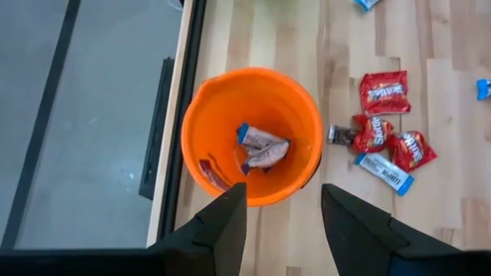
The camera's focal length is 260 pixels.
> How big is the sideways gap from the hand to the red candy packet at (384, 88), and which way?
7.7 inches to the right
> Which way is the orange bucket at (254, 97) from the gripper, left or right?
Left
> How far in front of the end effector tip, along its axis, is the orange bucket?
Approximately 10.5 inches
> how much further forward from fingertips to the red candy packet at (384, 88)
Approximately 13.8 inches
